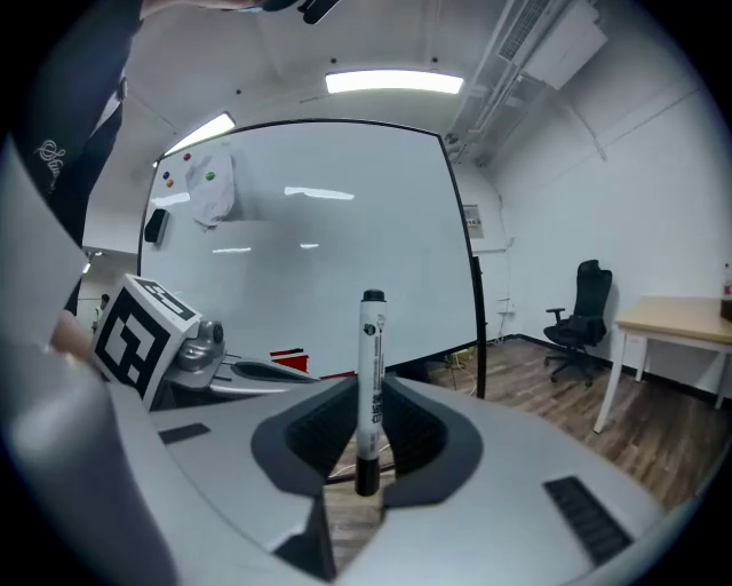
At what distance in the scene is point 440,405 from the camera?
68 millimetres

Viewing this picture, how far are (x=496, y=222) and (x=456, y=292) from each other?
2725 mm

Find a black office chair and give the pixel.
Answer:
(582, 303)

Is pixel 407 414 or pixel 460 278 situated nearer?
pixel 407 414

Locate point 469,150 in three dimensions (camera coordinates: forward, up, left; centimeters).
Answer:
(198.6, 219.8, -153.2)

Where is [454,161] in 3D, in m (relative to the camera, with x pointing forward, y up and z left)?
(2.291, 2.180, -1.406)

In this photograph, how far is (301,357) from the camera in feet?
1.483

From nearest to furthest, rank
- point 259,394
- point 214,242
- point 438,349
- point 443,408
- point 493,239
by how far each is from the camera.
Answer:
point 443,408
point 259,394
point 214,242
point 438,349
point 493,239

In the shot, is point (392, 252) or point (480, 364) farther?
point (480, 364)

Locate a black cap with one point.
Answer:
(367, 476)

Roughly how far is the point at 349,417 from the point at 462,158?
3.490 m

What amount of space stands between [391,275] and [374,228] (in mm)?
153

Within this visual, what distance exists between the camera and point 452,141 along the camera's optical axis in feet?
5.855

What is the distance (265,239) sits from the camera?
43.5 cm

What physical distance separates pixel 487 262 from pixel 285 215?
2.823 metres

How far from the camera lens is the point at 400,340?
0.519m

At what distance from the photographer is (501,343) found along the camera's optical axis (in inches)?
90.95

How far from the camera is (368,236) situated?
50.3 cm

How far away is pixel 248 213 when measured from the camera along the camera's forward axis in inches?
16.60
